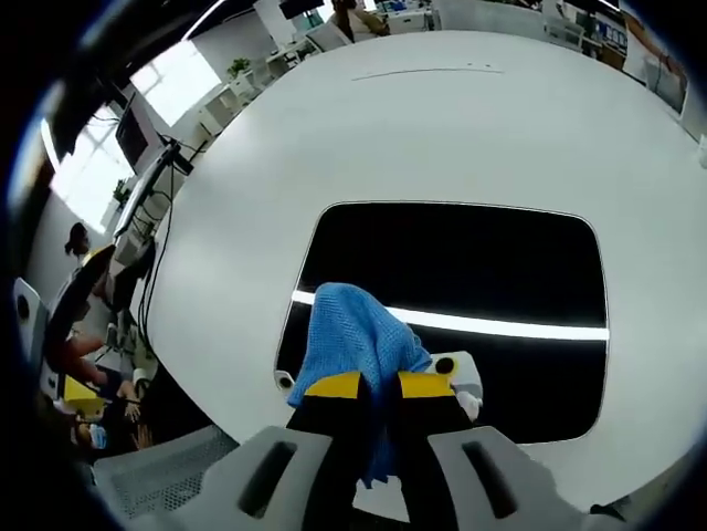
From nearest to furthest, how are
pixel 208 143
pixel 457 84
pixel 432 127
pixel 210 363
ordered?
pixel 210 363, pixel 432 127, pixel 457 84, pixel 208 143

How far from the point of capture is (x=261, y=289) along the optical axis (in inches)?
7.63

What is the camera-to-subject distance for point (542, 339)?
0.106m

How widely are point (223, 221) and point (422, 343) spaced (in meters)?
0.281

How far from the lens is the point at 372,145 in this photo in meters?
0.230

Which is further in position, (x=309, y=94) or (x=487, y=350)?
(x=309, y=94)

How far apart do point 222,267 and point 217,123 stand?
5064 millimetres

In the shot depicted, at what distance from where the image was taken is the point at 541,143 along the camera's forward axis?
168mm

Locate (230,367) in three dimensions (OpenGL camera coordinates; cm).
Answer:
(-12.3, -8.9, -17.1)

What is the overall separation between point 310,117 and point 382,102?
0.399ft

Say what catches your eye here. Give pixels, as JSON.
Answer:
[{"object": "mirror", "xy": [464, 266]}]

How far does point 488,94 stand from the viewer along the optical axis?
0.227 m

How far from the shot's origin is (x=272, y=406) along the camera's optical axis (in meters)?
0.146

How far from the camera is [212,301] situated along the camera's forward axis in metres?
0.211

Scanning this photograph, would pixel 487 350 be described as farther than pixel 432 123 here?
No

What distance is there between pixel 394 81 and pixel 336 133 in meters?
0.178

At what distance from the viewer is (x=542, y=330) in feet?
0.354

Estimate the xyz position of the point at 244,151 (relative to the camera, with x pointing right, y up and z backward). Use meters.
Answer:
(-0.223, 0.218, -0.347)
